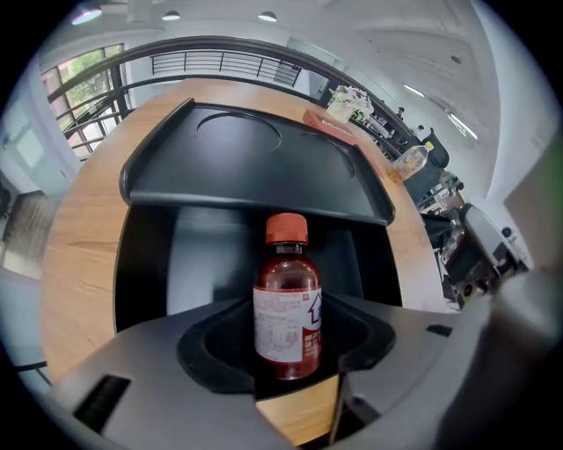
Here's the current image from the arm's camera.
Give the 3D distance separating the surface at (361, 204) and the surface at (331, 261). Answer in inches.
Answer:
3.1 inches
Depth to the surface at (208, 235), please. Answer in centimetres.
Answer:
12.1 centimetres
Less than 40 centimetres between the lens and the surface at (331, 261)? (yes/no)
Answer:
yes
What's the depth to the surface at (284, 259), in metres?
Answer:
0.079 metres
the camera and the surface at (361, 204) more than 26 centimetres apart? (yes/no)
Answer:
no
